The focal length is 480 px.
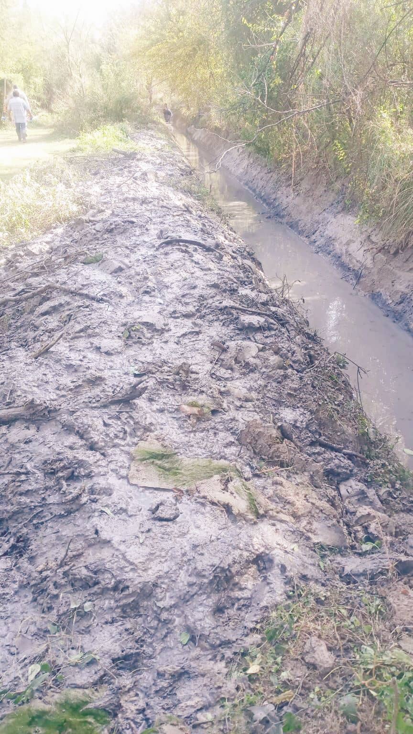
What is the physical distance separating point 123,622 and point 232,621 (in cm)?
58

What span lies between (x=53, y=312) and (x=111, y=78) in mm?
15269

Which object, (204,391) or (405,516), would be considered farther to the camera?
(204,391)

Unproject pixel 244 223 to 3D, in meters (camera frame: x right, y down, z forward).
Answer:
(0.90, -3.44, 11.51)

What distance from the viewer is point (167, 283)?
6.30m

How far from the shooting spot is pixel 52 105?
2289cm

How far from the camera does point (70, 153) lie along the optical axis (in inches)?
503

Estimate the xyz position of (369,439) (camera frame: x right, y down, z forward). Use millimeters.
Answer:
(1468, 655, 4324)

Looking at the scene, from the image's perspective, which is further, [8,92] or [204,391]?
[8,92]

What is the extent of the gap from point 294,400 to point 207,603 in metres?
2.22

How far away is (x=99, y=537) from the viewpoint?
2.90 metres

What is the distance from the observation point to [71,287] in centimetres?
591

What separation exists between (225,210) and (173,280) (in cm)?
672

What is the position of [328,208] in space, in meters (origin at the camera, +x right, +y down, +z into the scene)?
(2.45, -3.19, 9.69)

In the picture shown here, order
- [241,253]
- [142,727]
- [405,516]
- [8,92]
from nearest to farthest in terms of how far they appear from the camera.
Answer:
[142,727] < [405,516] < [241,253] < [8,92]

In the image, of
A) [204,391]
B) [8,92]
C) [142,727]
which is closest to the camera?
[142,727]

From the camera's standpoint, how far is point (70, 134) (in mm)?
16188

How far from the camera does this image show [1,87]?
1870 cm

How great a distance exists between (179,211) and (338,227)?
3.00 m

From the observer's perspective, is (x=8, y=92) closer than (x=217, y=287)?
No

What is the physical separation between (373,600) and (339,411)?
209cm

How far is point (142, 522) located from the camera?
3.01 m

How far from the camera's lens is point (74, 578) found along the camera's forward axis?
2.70m
